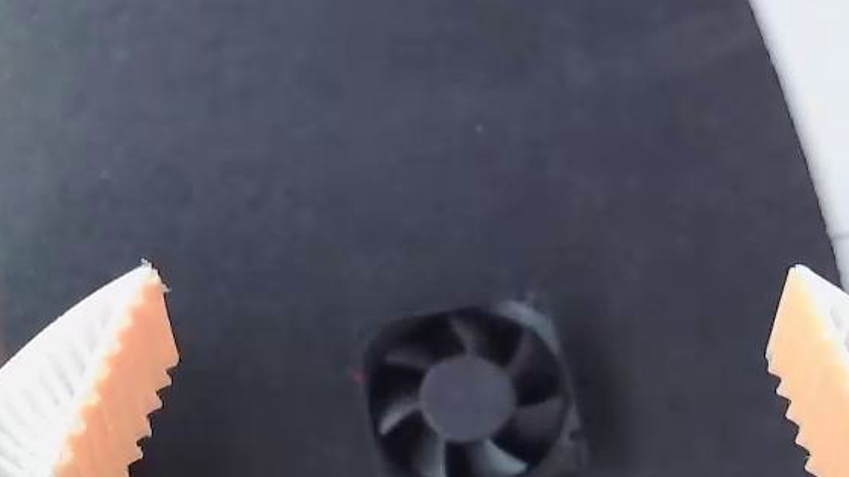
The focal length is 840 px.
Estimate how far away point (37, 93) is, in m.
0.492
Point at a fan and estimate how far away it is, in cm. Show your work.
Location: (468, 395)
Edges: (373, 418), (564, 377)
Span in pixels = √((564 - 373)² + (418 - 377)²) = 195 px
Physical span ≈ 9.0 cm
Depth = focal length · physical span / span in pixels = 840 · 9.0 / 195 = 38.8 cm
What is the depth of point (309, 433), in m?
0.388
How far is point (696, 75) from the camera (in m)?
0.493
